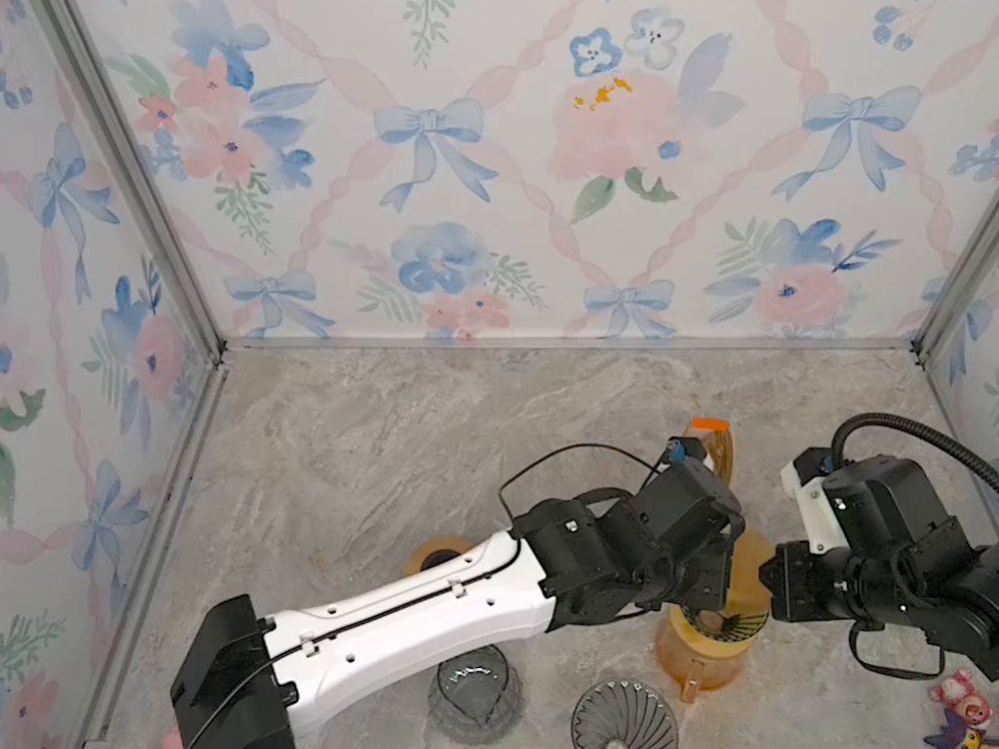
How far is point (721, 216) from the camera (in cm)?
111.0
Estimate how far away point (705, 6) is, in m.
0.888
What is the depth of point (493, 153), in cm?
103.0
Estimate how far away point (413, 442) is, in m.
1.122
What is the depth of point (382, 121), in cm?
99.4
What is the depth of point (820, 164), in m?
1.048
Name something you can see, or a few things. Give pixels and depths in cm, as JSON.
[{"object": "orange glass carafe", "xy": [695, 662], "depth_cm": 83.4}, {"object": "clear glass dripper", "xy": [628, 736], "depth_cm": 82.3}, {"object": "colourful toy figure", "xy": [962, 735], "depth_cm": 82.3}]
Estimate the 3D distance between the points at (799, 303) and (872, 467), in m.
0.738
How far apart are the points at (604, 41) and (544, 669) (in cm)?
76.9
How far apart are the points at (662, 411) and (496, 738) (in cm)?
55.3
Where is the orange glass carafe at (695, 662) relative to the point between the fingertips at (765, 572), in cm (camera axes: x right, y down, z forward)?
-4.6, 12.1, 10.1
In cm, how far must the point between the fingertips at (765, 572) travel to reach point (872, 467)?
20.7
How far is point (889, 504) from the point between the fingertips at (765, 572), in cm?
22.9
